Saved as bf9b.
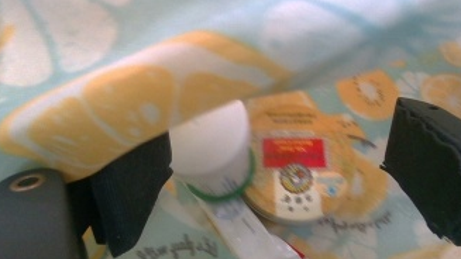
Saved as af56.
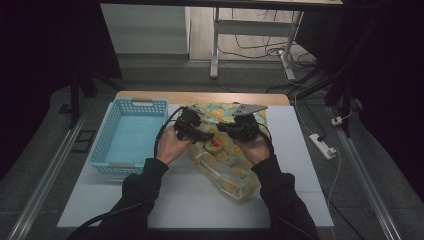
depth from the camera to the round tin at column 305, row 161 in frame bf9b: 0.177 metres
